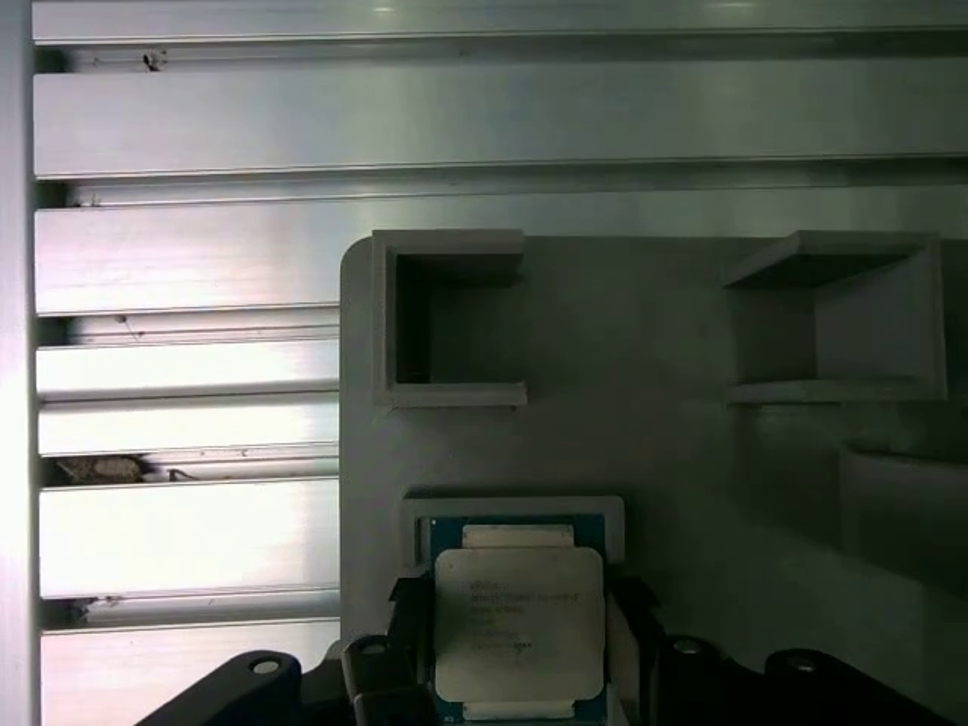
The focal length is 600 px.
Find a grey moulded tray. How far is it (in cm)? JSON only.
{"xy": [838, 310], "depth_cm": 15.9}
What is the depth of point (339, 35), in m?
0.17
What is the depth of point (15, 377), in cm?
16.8
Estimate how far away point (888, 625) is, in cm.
16.8
